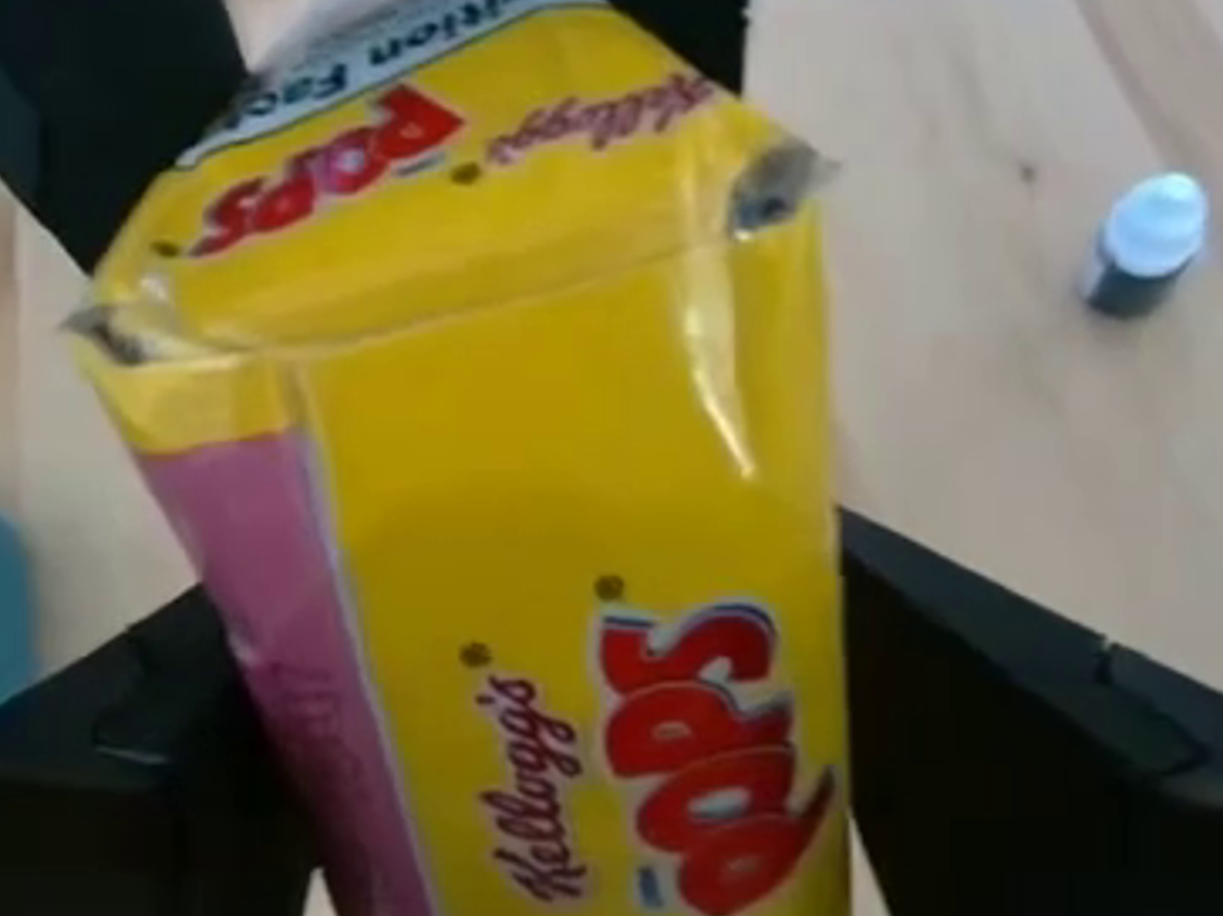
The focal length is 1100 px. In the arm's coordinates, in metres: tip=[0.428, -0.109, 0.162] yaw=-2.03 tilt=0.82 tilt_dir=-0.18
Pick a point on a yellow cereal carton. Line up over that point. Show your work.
Yellow cereal carton: at (453, 324)
Going straight down, the gripper lands at: (575, 548)
Gap right in the image ≈ 0.005 m, ignoring height (the point only appears left of the landing spot because of the viewpoint)
Gap up in the image ≈ -0.003 m
Image right, in the arm's axes = (cos(yaw), sin(yaw)) = (cos(-2.03), sin(-2.03)) = (-0.443, -0.896)
Image up, in the arm's axes = (-sin(yaw), cos(yaw)) = (0.896, -0.443)
Move = gap right · image right + gap up · image up = 0.005 · (-0.443, -0.896) + (-0.003) · (0.896, -0.443) = (-0.005, -0.003) m
New position = tip + move = (0.428, -0.109) + (-0.005, -0.003) = (0.423, -0.112) m
Distance to move = √((-0.005)² + (-0.003)²) = 0.006 m
Already lined up (within 0.02 m)? 0.006 < 0.02, so yes
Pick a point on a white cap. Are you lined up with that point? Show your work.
White cap: at (1157, 217)
Going straight down, the gripper lands at: (575, 548)
Gap right in the image ≈ 0.101 m
Gap up in the image ≈ 0.093 m
Image right, in the arm's axes = (cos(yaw), sin(yaw)) = (cos(-2.03), sin(-2.03)) = (-0.443, -0.896)
Image up, in the arm's axes = (-sin(yaw), cos(yaw)) = (0.896, -0.443)
Move = gap right · image right + gap up · image up = 0.101 · (-0.443, -0.896) + 0.093 · (0.896, -0.443) = (0.039, -0.132) m
New position = tip + move = (0.428, -0.109) + (0.039, -0.132) = (0.467, -0.241) m
Distance to move = √(0.039² + (-0.132)²) = 0.138 m
Lined up (within 0.02 m)? 0.138 ≥ 0.02, so no
